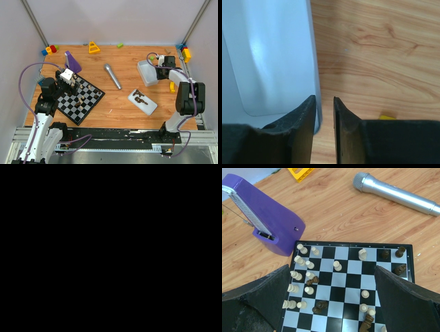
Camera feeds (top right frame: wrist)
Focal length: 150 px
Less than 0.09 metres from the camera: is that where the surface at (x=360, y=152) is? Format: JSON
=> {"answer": true}
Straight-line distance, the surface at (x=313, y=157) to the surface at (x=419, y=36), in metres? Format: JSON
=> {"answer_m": 0.218}
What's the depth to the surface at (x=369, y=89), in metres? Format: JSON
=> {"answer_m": 0.193}
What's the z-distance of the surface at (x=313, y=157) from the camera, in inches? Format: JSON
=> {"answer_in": 8.4}
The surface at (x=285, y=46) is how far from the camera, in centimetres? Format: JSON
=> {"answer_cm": 16.9}
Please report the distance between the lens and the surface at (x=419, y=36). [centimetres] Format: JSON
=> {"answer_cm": 18.0}
